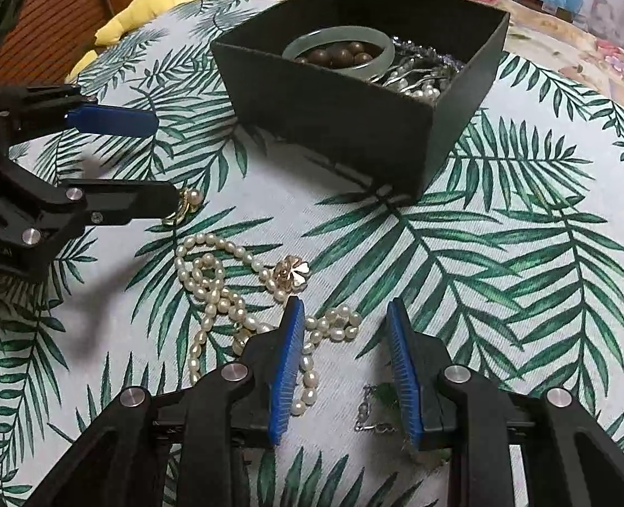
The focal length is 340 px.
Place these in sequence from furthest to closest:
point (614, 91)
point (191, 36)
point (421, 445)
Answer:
point (614, 91) > point (191, 36) > point (421, 445)

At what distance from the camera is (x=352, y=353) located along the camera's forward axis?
0.127 meters

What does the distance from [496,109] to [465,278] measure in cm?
12.1

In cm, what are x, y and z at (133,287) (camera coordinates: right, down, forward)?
(-9.0, 1.8, 15.5)

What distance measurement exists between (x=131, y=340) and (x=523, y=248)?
0.611 feet

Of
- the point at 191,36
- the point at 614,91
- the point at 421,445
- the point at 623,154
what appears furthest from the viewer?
the point at 614,91

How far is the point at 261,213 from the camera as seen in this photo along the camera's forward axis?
16.4 cm

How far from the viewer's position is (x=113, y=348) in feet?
0.462

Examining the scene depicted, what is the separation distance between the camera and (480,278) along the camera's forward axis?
13.2 centimetres

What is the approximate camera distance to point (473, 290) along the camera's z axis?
0.130 metres

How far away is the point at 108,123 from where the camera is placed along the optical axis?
17.2 cm

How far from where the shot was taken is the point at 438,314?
5.04 inches

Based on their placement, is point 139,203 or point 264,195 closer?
point 139,203

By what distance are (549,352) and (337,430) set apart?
0.296 ft

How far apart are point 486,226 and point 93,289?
203mm

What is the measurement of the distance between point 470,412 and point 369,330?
6.8 centimetres

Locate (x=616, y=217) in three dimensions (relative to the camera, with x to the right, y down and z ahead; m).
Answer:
(0.164, -0.016, 0.130)

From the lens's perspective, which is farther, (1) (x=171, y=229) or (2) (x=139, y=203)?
(1) (x=171, y=229)

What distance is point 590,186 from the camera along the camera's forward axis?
14.2 centimetres

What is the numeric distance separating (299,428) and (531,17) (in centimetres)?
133.1

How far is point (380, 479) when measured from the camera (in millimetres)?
102

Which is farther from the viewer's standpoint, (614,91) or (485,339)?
(614,91)

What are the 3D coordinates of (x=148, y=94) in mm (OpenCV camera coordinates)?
(-140, -128, 241)
